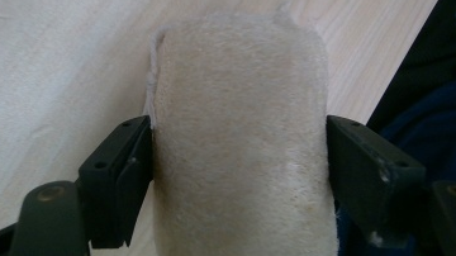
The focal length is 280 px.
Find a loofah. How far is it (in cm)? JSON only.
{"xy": [241, 136], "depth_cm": 8.1}
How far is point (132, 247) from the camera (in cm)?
12.9
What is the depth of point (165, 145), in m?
0.087
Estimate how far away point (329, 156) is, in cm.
9.1
